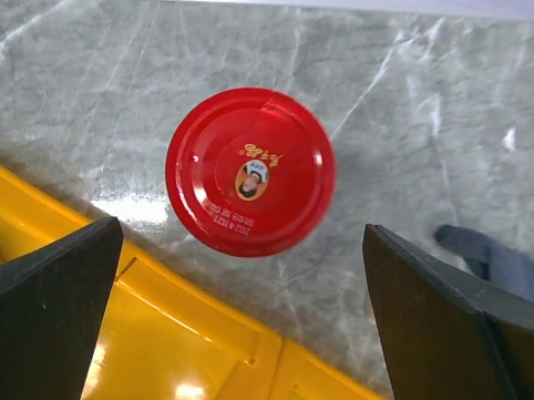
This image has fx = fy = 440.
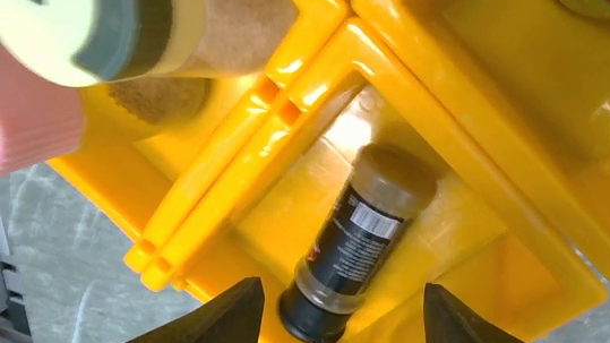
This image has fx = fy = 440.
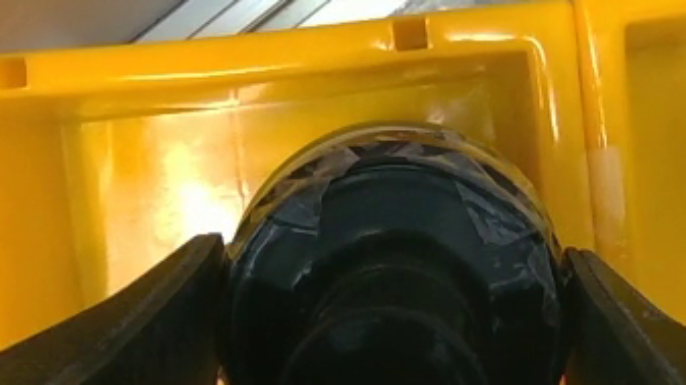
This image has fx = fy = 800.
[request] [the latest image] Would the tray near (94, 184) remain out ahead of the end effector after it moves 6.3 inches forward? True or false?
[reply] False
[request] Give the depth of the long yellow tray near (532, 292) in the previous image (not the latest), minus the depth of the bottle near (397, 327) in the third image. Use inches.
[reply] 2.5
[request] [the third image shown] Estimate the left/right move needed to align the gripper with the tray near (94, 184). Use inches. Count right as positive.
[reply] -4.0
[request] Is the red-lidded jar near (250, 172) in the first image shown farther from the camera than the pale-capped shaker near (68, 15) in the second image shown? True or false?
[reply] True
